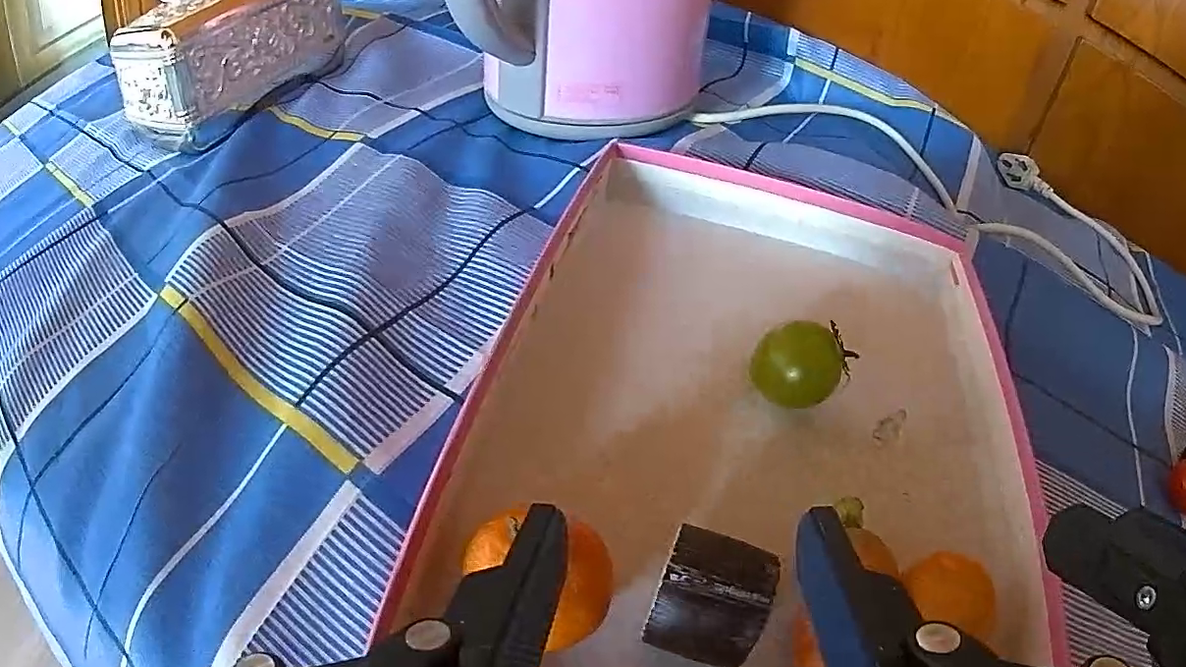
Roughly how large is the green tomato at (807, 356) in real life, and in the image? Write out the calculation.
Physical size ~ 3.4 cm
Endpoints: (760, 391), (838, 335)
Apparent size = sqrt((838 - 760)**2 + (391 - 335)**2) = 96 px
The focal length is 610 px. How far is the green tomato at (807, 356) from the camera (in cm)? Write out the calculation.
Depth = focal length * physical size / apparent size = 610 * 3.4 / 96 = 21.6 cm
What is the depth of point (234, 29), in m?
0.275
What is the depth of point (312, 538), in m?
0.151
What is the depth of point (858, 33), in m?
0.431
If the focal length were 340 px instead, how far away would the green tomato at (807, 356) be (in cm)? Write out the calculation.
Depth = focal length * physical size / apparent size = 340 * 3.4 / 96 = 12.0 cm
